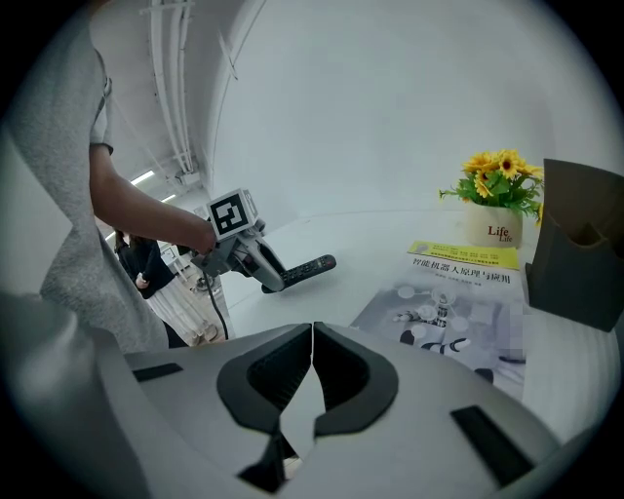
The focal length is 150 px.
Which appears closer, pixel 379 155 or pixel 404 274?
pixel 404 274

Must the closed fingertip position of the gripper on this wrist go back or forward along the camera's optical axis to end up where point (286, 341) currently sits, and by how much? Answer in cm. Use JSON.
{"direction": "back", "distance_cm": 2.6}

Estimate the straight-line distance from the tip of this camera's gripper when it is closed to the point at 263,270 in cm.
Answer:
15.5

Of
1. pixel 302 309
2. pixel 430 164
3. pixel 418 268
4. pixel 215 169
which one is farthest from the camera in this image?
pixel 215 169

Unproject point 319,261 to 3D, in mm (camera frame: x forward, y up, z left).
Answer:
(266, -18, -13)

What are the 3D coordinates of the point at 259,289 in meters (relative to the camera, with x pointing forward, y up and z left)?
(0.345, -0.094, 0.129)

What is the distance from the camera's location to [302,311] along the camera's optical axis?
0.24 m

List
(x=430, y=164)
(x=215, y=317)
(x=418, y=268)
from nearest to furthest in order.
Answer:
1. (x=418, y=268)
2. (x=430, y=164)
3. (x=215, y=317)

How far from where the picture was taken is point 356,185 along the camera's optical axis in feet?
1.86

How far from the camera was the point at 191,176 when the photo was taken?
11.067 ft

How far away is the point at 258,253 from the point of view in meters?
0.25

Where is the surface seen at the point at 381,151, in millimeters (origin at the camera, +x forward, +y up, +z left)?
(417, 340, -235)

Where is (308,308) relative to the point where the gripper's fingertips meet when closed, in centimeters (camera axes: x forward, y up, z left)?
(13.2, -4.2, -0.1)

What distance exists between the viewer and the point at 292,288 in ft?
1.00

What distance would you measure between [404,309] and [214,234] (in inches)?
11.67

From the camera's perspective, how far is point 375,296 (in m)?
0.19

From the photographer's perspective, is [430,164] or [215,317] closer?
[430,164]

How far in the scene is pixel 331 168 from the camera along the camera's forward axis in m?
0.60

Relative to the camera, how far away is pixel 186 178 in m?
3.29

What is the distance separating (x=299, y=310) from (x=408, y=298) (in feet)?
0.55

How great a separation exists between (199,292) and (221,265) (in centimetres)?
320.4

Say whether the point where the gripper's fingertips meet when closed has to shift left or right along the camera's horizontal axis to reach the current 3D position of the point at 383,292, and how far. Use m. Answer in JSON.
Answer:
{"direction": "right", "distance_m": 0.106}

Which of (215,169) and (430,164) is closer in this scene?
(430,164)

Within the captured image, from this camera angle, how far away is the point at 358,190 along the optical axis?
57.3 cm

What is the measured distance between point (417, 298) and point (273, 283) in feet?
0.73

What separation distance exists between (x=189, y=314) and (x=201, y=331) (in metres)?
0.24

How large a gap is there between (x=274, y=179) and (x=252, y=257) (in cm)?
96.4
